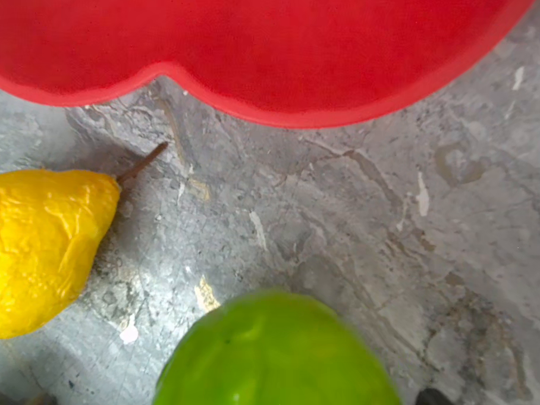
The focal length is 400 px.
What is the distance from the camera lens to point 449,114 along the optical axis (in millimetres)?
130

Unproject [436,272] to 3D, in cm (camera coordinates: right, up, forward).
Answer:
(5.2, -2.1, 13.4)

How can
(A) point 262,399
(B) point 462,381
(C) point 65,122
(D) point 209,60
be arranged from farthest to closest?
(C) point 65,122 → (B) point 462,381 → (D) point 209,60 → (A) point 262,399

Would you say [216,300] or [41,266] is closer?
[41,266]

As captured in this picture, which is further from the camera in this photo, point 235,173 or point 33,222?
point 235,173

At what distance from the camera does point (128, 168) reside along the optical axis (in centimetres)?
15.1

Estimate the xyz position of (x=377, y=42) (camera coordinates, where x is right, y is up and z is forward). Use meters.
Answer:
(0.025, 0.036, 0.097)

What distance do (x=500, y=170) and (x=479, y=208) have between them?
1.2 cm

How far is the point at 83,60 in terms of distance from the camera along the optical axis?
0.106 meters

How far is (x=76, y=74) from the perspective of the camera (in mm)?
102

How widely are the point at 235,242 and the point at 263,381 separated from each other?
0.227ft

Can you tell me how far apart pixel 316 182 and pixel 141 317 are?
0.083 m

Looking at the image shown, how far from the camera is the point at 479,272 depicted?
131 mm

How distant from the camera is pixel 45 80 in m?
0.100

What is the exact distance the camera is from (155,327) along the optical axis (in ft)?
0.503

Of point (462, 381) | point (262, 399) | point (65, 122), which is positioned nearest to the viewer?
point (262, 399)

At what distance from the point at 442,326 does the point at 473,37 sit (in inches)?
3.42

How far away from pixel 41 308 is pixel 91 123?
6.9 centimetres

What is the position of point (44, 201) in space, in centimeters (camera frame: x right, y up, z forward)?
(-7.2, 0.0, 12.0)

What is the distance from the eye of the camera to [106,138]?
0.500 ft

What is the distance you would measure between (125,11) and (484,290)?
0.140 metres

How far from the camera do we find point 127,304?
155 millimetres

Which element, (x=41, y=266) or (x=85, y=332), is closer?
(x=41, y=266)
